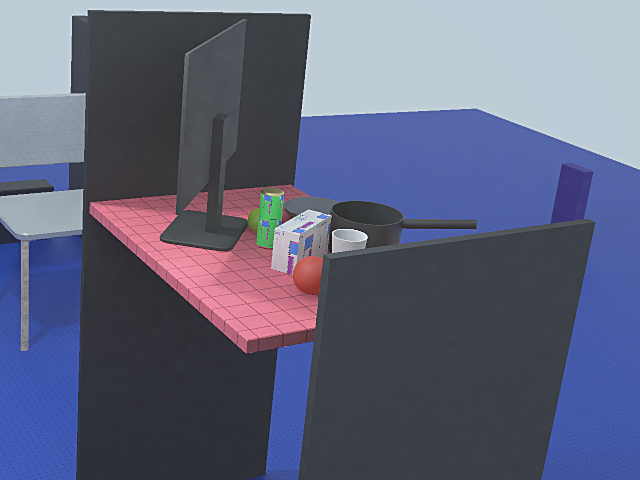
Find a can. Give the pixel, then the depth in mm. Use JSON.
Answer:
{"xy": [269, 216], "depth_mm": 2290}

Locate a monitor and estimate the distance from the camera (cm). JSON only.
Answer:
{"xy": [208, 141], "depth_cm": 225.9}

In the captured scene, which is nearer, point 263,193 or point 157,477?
point 263,193

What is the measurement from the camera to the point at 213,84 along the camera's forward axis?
2.226 meters

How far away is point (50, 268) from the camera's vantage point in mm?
4451

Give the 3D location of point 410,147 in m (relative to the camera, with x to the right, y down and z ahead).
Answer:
(0.629, -0.643, 7.071)

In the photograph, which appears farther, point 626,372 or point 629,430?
point 626,372

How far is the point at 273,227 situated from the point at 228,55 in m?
0.410

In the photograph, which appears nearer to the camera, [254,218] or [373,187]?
[254,218]

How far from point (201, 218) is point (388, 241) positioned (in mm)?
465

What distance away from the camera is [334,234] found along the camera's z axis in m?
2.165

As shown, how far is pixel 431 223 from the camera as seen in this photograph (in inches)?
90.56

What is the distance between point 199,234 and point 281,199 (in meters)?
0.212

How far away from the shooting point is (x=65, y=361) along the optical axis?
3.678 metres

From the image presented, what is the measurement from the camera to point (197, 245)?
2.280 meters

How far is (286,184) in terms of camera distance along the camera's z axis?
2.797 metres

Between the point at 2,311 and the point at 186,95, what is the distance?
2.302m

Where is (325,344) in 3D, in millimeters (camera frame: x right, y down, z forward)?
(9, 169, 1650)

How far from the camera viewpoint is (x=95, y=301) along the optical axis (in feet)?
8.532
